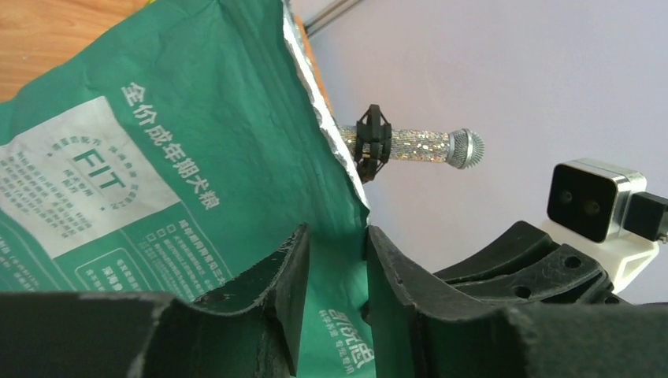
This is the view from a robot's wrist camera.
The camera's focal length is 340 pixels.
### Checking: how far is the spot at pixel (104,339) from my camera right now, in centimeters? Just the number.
3.1

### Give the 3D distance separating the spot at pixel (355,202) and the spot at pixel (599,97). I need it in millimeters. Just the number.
712

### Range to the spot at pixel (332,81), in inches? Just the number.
35.8

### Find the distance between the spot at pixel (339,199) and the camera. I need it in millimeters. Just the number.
140

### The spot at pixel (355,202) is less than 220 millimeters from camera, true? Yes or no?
Yes

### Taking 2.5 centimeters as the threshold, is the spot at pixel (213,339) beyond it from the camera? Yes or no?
Yes

